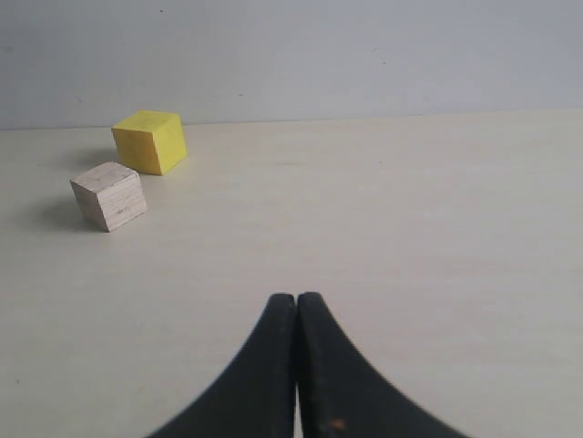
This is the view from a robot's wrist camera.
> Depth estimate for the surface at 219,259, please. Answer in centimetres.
42.5 cm.
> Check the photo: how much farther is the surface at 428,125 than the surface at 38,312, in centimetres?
26.2 cm.
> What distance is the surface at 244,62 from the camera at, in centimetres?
64.8 cm.
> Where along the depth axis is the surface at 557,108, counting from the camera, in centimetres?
65.6 cm.
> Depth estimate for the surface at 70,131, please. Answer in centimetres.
70.6 cm.
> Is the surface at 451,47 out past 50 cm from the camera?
Yes.
